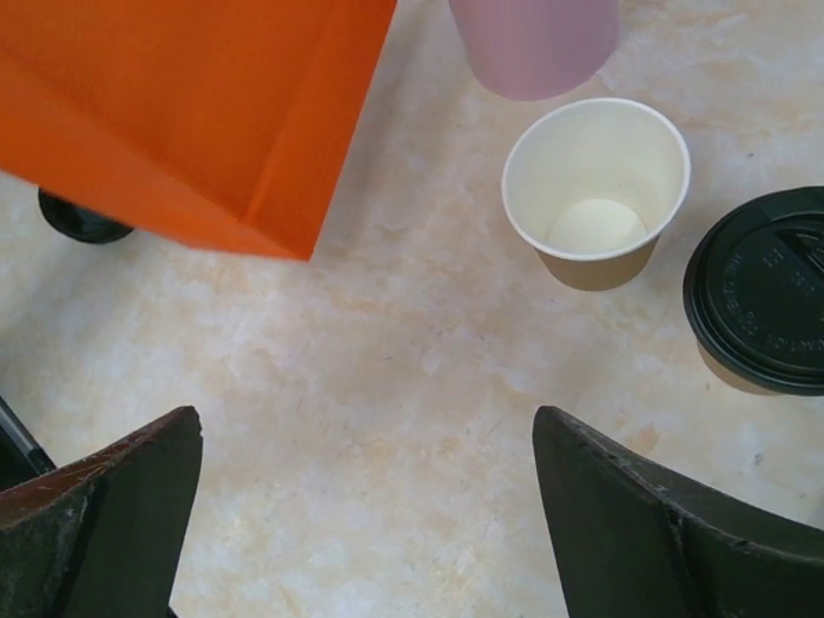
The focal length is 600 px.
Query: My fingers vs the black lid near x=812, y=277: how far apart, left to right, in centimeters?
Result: For the black lid near x=812, y=277: 17.9cm to the right.
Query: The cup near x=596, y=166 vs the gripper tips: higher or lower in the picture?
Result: In the picture, the cup near x=596, y=166 appears higher than the gripper tips.
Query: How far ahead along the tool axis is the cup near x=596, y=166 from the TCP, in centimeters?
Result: Roughly 21.5cm.
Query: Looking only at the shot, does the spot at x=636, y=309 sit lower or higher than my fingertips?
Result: The spot at x=636, y=309 is higher in the shot.
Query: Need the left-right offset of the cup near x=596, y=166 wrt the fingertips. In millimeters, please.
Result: From here, 127mm to the right.
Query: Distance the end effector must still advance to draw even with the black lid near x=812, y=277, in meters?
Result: Roughly 0.093m ahead of the tips.
